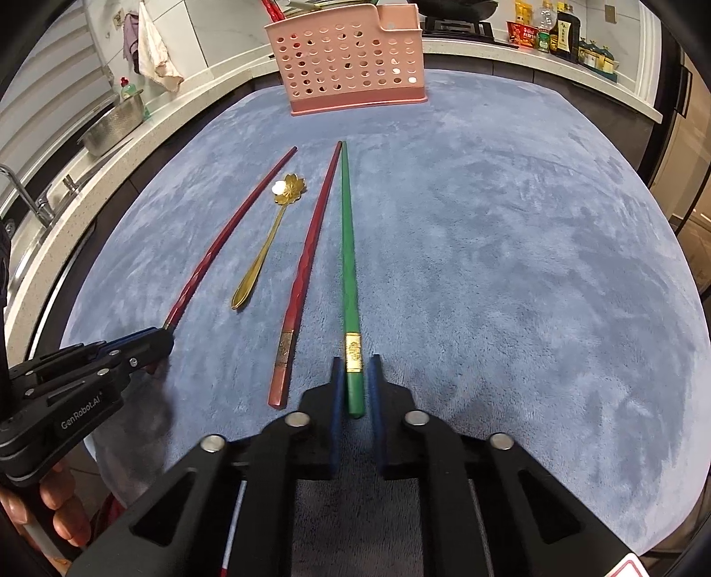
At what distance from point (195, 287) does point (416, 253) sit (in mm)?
152

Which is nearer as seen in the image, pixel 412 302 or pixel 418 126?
pixel 412 302

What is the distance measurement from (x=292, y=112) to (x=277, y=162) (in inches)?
5.59

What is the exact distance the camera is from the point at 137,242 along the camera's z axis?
22.8cm

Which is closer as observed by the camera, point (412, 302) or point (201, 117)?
point (412, 302)

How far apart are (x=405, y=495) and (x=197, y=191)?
31.8 centimetres

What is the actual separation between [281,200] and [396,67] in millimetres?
233

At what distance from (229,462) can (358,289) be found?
10.8cm

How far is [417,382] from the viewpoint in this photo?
4.67 inches

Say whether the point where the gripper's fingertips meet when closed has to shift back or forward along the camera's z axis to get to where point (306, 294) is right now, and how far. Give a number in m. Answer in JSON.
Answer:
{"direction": "forward", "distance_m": 0.024}

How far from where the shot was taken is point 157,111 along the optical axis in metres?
0.588

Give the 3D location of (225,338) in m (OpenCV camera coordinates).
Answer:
(-0.078, 0.024, 0.147)

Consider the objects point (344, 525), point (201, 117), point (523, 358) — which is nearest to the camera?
point (344, 525)

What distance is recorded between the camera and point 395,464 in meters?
0.064

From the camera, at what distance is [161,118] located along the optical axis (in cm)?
38.3

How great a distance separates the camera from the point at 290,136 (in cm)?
27.0

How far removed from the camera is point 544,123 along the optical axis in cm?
23.3

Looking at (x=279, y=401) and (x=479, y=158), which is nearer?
(x=279, y=401)

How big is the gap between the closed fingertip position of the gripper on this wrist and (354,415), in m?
0.022

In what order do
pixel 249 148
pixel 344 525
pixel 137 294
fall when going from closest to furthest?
pixel 344 525
pixel 137 294
pixel 249 148

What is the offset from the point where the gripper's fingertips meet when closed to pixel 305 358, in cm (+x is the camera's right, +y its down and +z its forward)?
(-2.7, -0.6, 0.4)

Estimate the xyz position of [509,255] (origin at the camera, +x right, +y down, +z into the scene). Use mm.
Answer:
(90, -25, 144)

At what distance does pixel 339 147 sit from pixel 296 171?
0.050 m

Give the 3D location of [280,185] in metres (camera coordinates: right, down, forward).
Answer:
(-0.060, -0.087, 0.195)

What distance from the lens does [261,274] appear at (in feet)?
0.548

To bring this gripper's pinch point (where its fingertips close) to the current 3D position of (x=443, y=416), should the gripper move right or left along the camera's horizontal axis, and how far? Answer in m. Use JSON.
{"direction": "right", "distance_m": 0.036}

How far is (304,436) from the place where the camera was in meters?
0.073
